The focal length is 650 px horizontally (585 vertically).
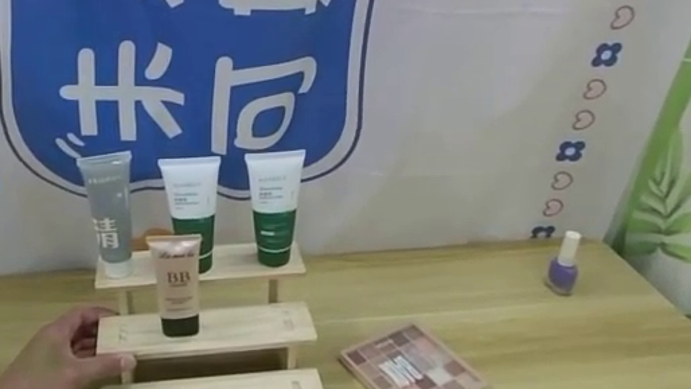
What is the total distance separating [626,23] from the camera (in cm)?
75.3

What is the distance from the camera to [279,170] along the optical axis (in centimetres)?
57.6

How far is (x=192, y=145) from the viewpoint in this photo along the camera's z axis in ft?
2.287

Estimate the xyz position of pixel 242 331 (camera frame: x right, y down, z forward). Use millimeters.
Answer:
(-96, 139, 600)

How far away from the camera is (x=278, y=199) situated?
58.8 centimetres

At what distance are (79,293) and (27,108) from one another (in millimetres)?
261

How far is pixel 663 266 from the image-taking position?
2.819ft

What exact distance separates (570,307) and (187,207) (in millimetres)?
467

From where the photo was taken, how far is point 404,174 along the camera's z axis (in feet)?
2.644

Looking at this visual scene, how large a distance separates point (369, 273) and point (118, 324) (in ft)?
1.085

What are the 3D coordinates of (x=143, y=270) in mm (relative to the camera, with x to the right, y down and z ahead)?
(-194, 82, 606)

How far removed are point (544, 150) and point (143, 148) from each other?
48.0 cm

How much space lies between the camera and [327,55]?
68.7 cm

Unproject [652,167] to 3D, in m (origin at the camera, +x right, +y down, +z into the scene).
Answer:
(0.355, -0.040, 0.861)

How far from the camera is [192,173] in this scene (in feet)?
1.827

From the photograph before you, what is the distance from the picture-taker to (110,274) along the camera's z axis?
58.7cm
